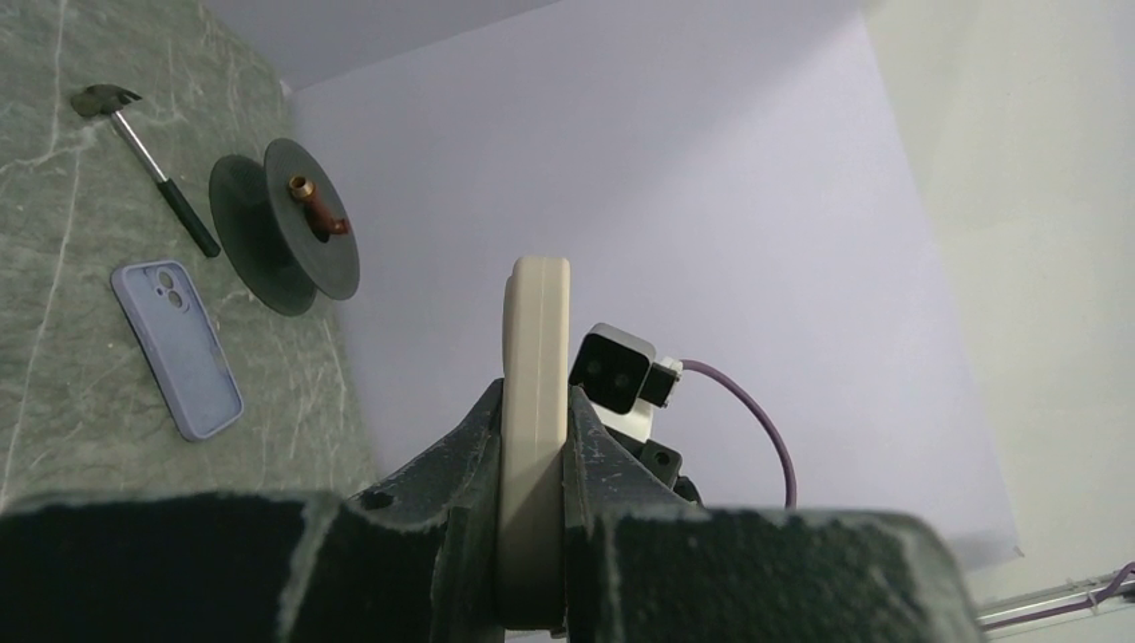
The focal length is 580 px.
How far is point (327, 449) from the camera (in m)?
0.686
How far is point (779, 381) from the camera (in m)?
0.848
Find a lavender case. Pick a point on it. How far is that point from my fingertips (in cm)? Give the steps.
Where the fingertips would meet: at (542, 393), depth ≈ 14.9 cm
Lavender case: at (155, 291), depth ≈ 48.3 cm
Ahead = object depth − fingertip depth = 48.3 − 14.9 = 33.4 cm
Right of the fingertips ≈ -34.0 cm
Down from the fingertips ≈ -4.6 cm
Distance = √(ahead² + right² + down²) = √(33.4² + (-34.0)² + (-4.6)²) = 47.9 cm
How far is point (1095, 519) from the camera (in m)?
0.863
